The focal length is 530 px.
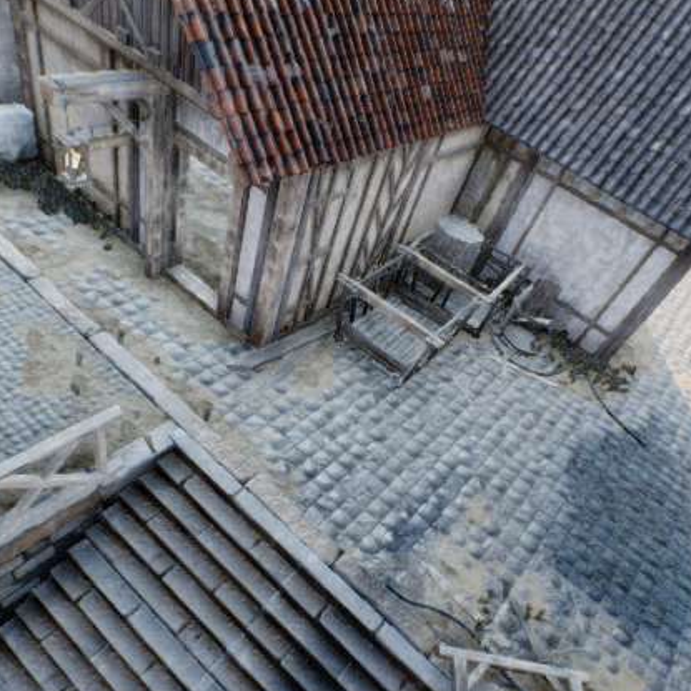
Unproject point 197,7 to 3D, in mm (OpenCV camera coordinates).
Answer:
(-1404, -3118, 5445)

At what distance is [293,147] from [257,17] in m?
1.28

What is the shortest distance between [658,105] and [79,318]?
908cm

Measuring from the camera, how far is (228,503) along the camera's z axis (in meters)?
6.32

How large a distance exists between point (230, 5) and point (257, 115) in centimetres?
101

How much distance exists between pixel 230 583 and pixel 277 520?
0.92 m

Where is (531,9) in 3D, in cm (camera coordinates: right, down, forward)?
(300, -533, 950)

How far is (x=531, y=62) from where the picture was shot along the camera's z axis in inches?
367

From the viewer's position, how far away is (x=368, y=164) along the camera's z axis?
24.8ft

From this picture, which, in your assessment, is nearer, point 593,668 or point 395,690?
point 395,690

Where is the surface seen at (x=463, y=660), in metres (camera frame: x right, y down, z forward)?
(1.27, 3.38, 5.34)

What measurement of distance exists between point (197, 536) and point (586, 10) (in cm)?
979

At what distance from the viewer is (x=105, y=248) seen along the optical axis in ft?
29.2

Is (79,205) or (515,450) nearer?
(515,450)

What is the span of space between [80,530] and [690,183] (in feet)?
31.8

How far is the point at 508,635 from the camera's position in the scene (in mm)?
5889

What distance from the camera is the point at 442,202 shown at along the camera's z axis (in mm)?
10518

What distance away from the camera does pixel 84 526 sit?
245 inches

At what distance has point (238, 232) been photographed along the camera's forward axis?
7384 millimetres

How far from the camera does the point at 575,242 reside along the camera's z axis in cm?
1006

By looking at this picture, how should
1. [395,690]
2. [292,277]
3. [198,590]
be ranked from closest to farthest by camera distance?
[395,690] < [198,590] < [292,277]

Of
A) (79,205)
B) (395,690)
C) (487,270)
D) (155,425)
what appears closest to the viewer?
(395,690)

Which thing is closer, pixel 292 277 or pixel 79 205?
pixel 292 277
